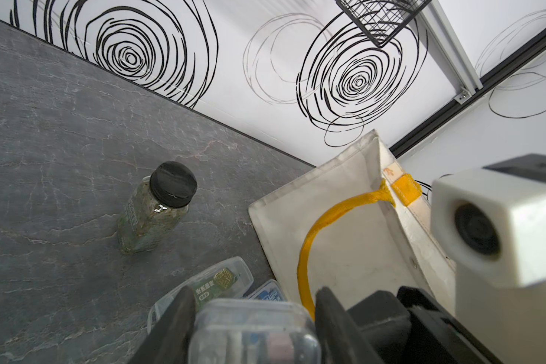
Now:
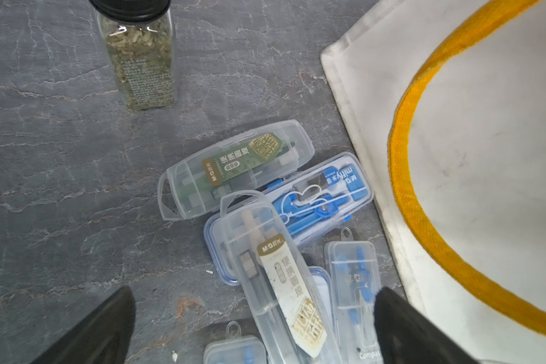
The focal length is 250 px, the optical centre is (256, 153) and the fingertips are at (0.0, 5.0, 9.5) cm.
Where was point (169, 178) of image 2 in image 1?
[156, 311]
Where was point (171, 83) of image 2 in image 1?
[166, 234]
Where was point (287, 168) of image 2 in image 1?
[238, 294]
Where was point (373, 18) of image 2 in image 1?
[280, 193]
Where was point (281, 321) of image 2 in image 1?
out of view
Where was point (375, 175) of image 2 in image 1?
[289, 295]
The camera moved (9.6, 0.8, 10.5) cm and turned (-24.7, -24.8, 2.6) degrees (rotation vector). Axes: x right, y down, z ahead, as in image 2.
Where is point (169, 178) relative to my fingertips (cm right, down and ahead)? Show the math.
In image 1: (156, 311)
Lens distortion: small
Corrected for the turn = (156, 311) rotated by (24.7, 24.8, -2.6) degrees = (280, 182)
Shift in x = 280 − 169 = 111 px
Pixels from centre = 280 − 256 = 24 px
Depth = (focal length × move right − pixels from centre × move ahead) / shift = (250 × 9.6 − 24 × 10.5) / 111 = (2400 − 252) / 111 = 2148 / 111 = 19.4 cm
Right of the camera = (x − centre x) × depth / focal length = (169 − 256) × 19.4 / 250 = -6.8 cm
Down from the camera = (y − centre y) × depth / focal length = (178 − 153) × 19.4 / 250 = 1.9 cm
From the fingertips = (right, down, depth) − fingertips = (-6.8, 1.9, 19.4) − (0.0, 5.0, 9.5) = (-6.8, -3.1, 9.9) cm
If I closed now, would that point be between the fingertips? no
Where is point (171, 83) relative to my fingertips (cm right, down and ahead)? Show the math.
In image 1: (166, 234)
Lens distortion: small
Corrected for the turn = (166, 234) rotated by (24.7, 24.8, -2.6) degrees = (282, 122)
Shift in x = 282 − 171 = 111 px
Pixels from centre = 282 − 256 = 26 px
Depth = (focal length × move right − pixels from centre × move ahead) / shift = (250 × 9.6 − 26 × 10.5) / 111 = (2400 − 273) / 111 = 2127 / 111 = 19.2 cm
Right of the camera ≈ -6.5 cm
Down from the camera ≈ -5.1 cm
From the fingertips = (right, down, depth) − fingertips = (-6.5, -5.1, 19.2) − (0.0, 5.0, 9.5) = (-6.5, -10.1, 9.7) cm
If I closed now, would that point be between the fingertips? no
